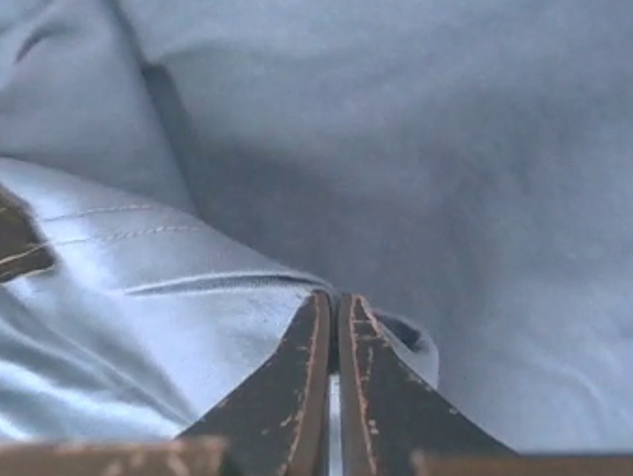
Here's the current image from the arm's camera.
Prompt: What depth would a depth sensor at the camera report for the surface at (x=309, y=107) in centimeters? Leave out the unit.
Response: 20.3

Prompt: Pick the farther one: the surface at (x=399, y=426) or the surface at (x=165, y=212).
Response: surface at (x=165, y=212)

Prompt: Which one is more distant from the lens: the surface at (x=25, y=433) or the surface at (x=605, y=115)?
Response: surface at (x=25, y=433)

Prompt: How far does the surface at (x=276, y=310) lie from the point of view of this shot in centimeters? Leave out the unit.
Response: 18.6

Prompt: How far is the surface at (x=542, y=405) from where the picture was taken in centimeters? Leave out the unit.
Response: 19.9

